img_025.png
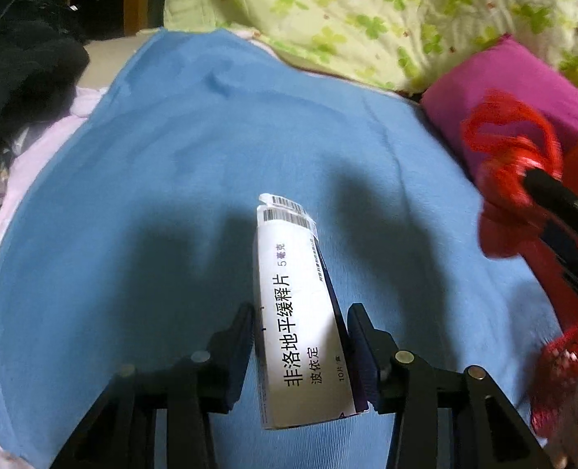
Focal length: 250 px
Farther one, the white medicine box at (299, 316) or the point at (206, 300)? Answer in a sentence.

That's the point at (206, 300).

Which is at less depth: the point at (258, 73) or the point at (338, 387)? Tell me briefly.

Should be the point at (338, 387).

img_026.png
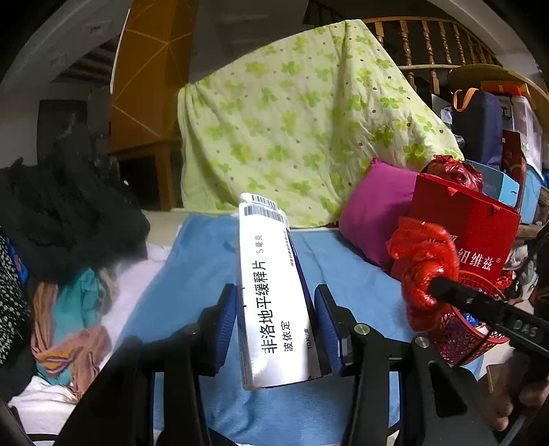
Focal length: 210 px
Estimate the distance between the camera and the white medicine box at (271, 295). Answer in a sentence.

It's roughly 4.2 in from the lens.

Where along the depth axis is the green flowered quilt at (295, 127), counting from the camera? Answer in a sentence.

The camera is 41.2 in from the green flowered quilt at (295, 127).

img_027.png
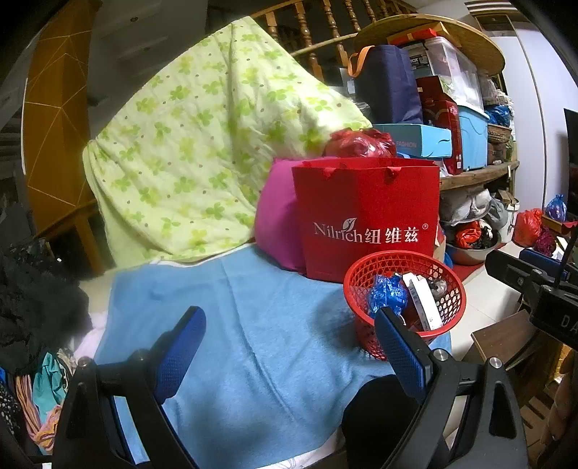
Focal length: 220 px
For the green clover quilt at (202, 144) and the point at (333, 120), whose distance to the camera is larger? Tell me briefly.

Looks like the green clover quilt at (202, 144).

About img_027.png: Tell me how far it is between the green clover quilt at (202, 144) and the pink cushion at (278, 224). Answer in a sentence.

I'd say 28.2 in.

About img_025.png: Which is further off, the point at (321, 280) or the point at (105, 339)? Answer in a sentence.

The more distant is the point at (105, 339).

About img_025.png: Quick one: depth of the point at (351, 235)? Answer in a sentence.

It's about 9.5 in away.

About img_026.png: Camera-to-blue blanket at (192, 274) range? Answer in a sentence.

It's 24.0 in away.

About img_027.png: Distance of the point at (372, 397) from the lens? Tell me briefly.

11.6 in.

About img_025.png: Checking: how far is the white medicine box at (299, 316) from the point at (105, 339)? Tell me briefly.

6.6 in

